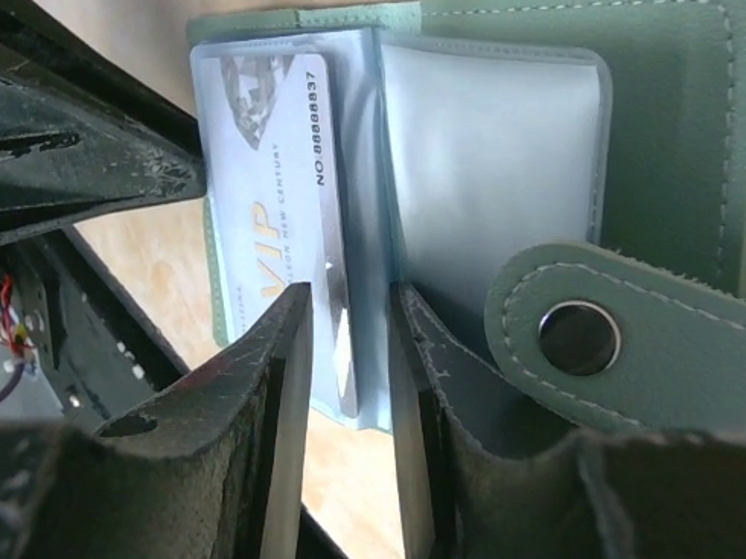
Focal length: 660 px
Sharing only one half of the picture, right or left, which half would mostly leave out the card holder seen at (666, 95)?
Left.
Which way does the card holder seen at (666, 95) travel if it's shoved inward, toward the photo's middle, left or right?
Left.
